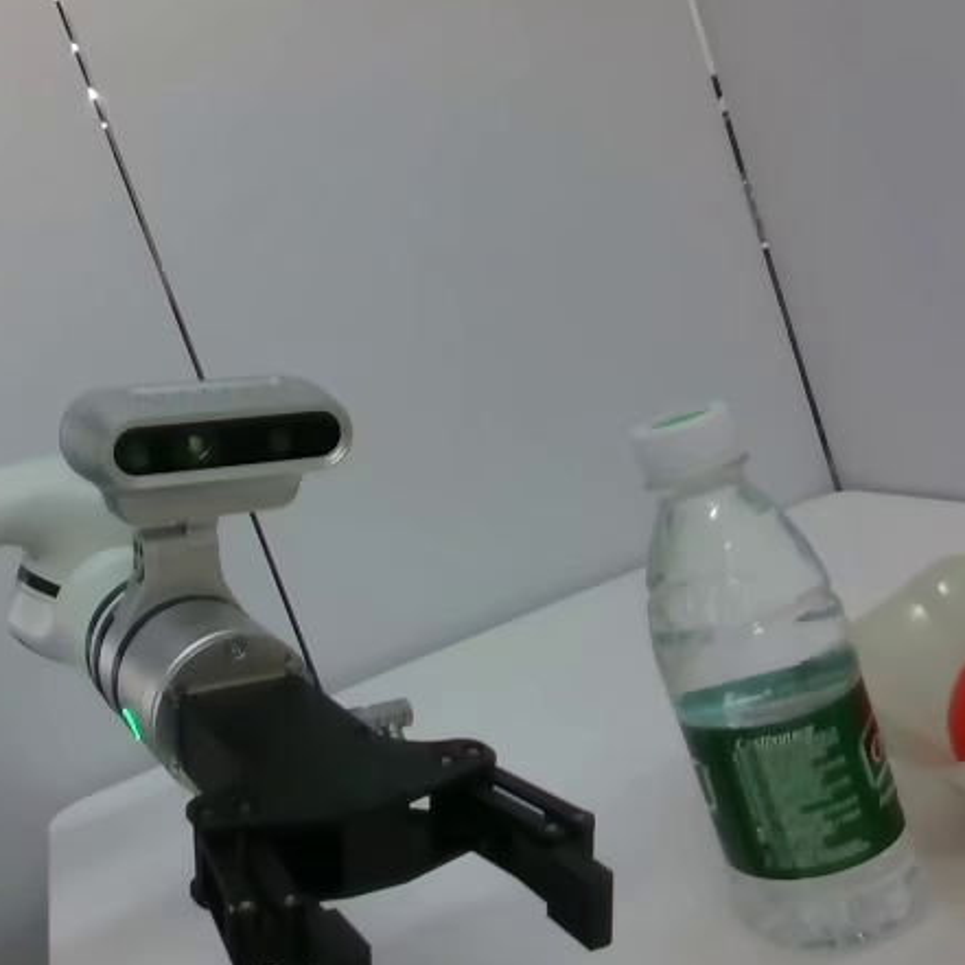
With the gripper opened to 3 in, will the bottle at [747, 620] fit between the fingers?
Yes
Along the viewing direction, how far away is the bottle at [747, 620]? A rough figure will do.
Close to 41 cm.
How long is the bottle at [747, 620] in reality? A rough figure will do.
18 cm end to end.
